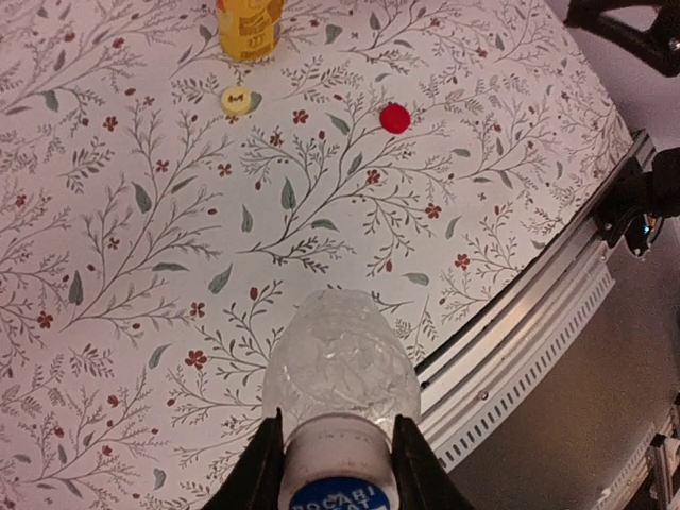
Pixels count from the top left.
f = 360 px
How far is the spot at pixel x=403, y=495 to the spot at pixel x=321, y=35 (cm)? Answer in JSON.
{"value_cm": 42.3}

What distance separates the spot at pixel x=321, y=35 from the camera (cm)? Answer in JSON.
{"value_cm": 36.5}

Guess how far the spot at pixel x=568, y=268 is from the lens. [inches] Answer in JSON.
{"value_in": 16.2}

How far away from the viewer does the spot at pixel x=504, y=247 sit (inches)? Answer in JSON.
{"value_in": 15.3}

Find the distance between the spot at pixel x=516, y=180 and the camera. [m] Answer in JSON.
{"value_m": 0.405}

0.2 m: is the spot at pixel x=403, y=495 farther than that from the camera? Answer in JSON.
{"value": false}

